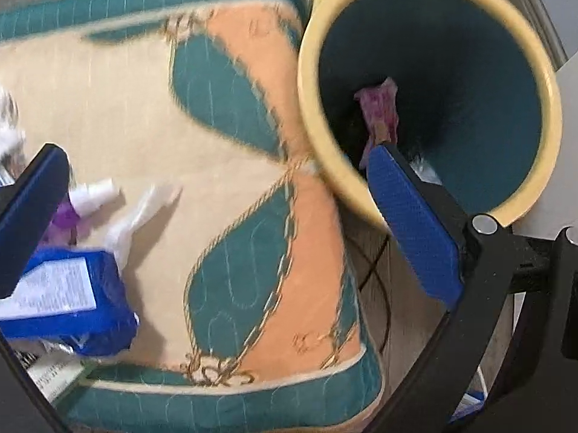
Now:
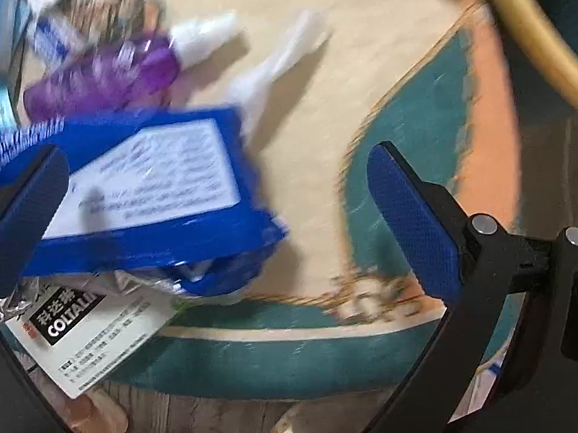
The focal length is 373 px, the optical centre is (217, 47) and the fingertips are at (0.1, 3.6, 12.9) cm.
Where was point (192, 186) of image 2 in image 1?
[71, 295]
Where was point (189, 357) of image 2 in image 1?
[99, 401]
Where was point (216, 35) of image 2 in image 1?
[99, 197]
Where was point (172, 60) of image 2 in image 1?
[73, 211]
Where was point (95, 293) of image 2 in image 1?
[34, 354]
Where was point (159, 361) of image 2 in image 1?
[81, 402]
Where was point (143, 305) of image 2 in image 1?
[63, 363]
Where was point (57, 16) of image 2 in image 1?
[1, 170]
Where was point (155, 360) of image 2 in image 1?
[78, 401]
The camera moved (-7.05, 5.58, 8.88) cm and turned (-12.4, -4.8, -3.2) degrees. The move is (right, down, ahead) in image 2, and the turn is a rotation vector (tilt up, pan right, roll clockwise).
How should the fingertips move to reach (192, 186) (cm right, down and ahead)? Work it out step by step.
Same point in image 1: (71, 295)
Lens distortion: too large to triangulate
Estimated depth ≈ 12.7 cm
Right of the camera ≈ -0.9 cm
Down from the camera ≈ 5.0 cm
Offset = (right, down, depth) − fingertips = (-0.9, 5.0, 12.7) − (0.1, 3.6, 12.9) = (-1.0, 1.4, -0.2) cm
Would the fingertips close on that exact spot? maybe
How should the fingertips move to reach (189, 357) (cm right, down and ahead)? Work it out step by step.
Same point in image 1: (99, 401)
Lens distortion: too large to triangulate
Estimated depth ≈ 14.1 cm
Right of the camera ≈ -1.4 cm
Down from the camera ≈ 15.9 cm
Offset = (right, down, depth) − fingertips = (-1.4, 15.9, 14.1) − (0.1, 3.6, 12.9) = (-1.5, 12.3, 1.2) cm
Would the fingertips close on that exact spot? no
